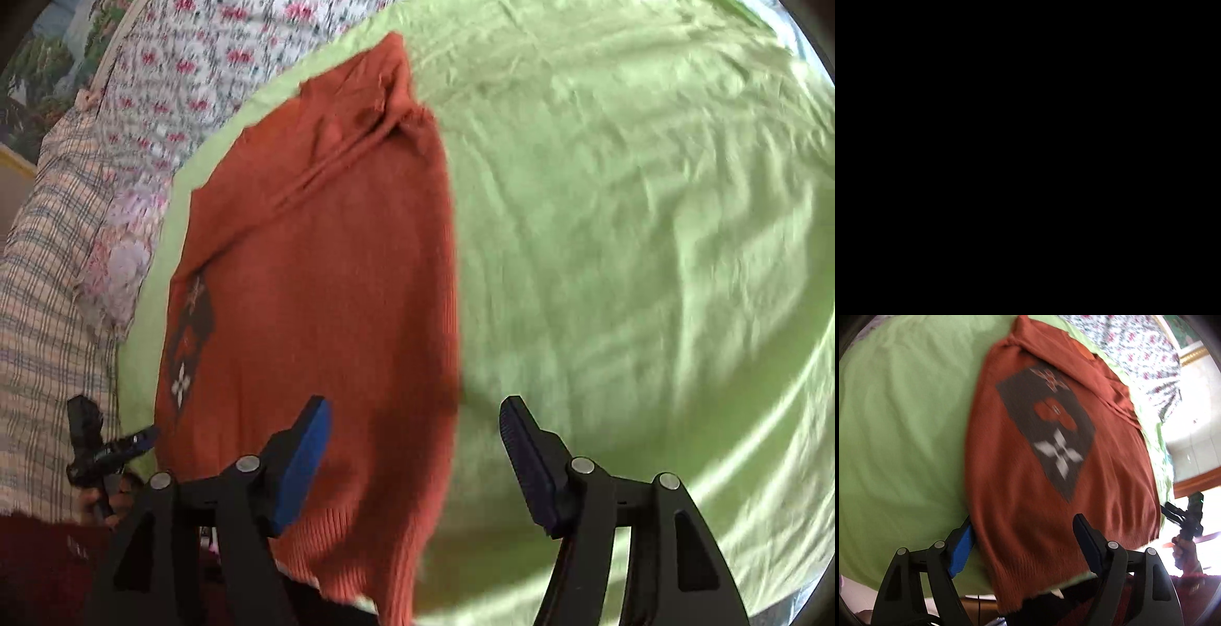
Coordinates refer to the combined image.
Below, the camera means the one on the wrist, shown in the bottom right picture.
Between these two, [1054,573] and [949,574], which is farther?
[1054,573]

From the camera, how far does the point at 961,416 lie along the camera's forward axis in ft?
0.403

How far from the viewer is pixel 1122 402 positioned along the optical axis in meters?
0.344

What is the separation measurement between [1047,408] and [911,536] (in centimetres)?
20.1

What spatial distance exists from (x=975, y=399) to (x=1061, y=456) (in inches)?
4.44

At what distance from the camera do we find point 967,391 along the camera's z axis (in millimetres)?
131

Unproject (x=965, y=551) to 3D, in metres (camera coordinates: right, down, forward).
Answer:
(-0.040, 0.050, 0.082)

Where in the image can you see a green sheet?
(898, 434)

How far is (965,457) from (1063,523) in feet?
0.363

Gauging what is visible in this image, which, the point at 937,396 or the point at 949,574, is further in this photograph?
the point at 937,396

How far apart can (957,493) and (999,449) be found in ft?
0.175

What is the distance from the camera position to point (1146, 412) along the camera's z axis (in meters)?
0.517

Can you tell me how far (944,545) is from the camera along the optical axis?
0.224 feet

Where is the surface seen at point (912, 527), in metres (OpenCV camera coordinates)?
(-0.090, 0.040, 0.085)

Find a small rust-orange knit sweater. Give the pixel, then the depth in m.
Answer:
(1030, 496), 0.132 m

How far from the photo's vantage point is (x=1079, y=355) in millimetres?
295

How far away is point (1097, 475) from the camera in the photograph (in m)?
0.186

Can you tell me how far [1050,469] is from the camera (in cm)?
15.1
